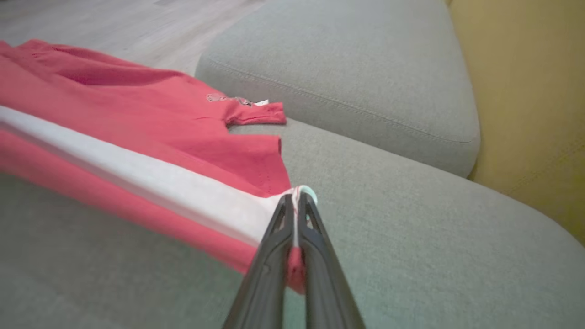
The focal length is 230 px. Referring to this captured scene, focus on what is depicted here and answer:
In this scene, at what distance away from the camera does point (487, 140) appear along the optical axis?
408 millimetres

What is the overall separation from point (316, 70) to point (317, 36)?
0.360ft

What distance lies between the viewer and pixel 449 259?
187mm

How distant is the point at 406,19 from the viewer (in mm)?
587

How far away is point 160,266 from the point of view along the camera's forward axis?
0.487 feet

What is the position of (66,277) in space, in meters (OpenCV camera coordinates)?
(-0.143, 0.060, 0.136)

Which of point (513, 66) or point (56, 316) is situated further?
point (513, 66)

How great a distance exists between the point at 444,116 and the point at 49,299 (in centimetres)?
51.0

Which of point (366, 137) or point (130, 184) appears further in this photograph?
point (366, 137)

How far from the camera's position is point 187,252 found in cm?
15.6

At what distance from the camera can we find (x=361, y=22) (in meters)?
0.513

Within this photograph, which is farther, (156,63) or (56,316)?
(156,63)

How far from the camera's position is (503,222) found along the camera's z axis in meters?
0.230

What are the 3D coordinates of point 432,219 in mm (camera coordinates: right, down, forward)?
(131, 35, 212)

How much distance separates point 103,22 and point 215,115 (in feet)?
4.994

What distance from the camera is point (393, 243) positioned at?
0.187 metres

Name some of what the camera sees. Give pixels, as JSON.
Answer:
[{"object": "garment", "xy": [137, 128]}]
